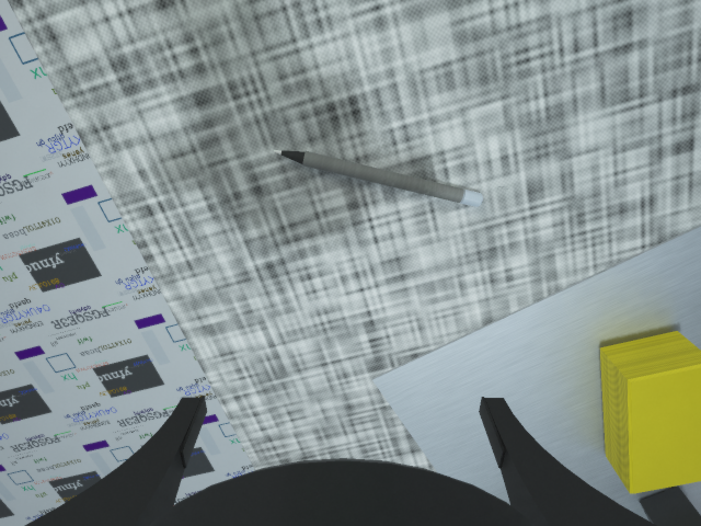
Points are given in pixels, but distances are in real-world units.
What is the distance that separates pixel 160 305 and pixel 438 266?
1.05 meters

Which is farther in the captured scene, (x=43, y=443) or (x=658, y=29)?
(x=43, y=443)

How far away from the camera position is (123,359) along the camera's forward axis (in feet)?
4.03

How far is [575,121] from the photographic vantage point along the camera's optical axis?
228 mm

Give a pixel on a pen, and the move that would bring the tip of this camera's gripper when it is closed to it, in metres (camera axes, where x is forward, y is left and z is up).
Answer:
[383,176], offset (0.100, -0.019, 0.085)

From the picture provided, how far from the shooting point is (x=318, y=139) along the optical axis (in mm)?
230

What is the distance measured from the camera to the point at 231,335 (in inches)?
11.01

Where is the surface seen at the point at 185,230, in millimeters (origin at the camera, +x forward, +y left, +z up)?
(250, 91, 18)

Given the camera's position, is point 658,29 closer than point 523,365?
Yes

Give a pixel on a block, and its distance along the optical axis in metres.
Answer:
[653, 411], 0.263 metres

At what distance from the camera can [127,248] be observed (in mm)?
1092

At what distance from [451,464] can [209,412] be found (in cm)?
113.3

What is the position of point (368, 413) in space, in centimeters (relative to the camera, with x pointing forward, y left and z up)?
(30.7, -1.2, -10.2)

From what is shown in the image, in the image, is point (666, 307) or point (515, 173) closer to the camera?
point (515, 173)

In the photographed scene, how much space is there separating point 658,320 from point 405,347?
15.5cm

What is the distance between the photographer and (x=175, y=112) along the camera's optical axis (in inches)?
8.82

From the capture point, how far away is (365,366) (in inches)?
11.44

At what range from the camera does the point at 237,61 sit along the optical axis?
0.21 meters

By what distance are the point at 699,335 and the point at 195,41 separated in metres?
0.33
